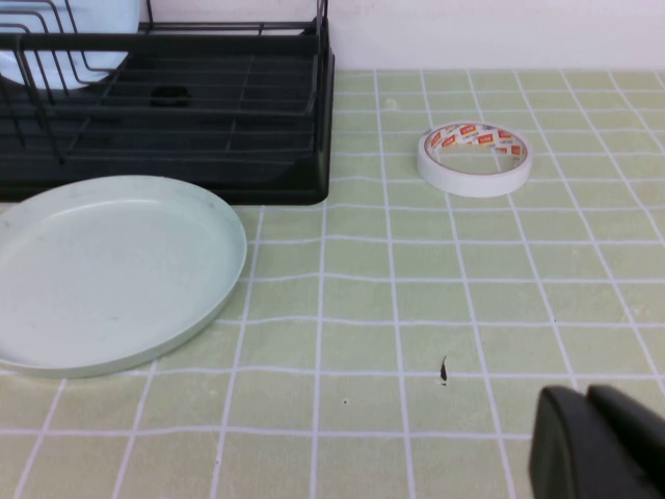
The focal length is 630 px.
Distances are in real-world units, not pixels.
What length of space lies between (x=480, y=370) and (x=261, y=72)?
0.39 metres

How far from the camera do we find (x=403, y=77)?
68.1 centimetres

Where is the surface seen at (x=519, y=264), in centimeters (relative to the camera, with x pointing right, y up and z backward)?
(13.4, -0.1, -44.9)

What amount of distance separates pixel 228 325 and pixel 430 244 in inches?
6.39

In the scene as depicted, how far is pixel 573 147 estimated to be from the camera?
57.1 cm

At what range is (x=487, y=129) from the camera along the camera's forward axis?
569 millimetres

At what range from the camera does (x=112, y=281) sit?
0.43m

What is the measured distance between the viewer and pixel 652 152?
0.56 m

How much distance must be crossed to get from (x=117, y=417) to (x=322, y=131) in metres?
0.28

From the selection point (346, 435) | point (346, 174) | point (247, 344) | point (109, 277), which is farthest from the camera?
point (346, 174)

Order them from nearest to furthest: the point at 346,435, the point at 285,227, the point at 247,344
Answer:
the point at 346,435 < the point at 247,344 < the point at 285,227

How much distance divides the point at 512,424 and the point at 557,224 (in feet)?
0.64

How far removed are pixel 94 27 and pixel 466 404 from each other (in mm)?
478

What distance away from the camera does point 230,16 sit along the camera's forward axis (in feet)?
2.32

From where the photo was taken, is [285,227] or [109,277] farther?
[285,227]

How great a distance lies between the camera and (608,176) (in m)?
0.54

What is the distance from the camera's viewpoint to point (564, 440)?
0.319 ft

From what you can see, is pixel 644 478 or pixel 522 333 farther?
pixel 522 333

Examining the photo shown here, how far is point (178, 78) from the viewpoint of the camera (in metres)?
0.61

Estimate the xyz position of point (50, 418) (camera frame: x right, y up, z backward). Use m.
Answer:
(-0.154, -0.085, -0.350)

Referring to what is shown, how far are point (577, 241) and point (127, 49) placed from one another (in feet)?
1.13

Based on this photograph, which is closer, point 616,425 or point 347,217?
point 616,425

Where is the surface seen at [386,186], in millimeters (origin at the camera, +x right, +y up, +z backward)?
(46, 64, -522)
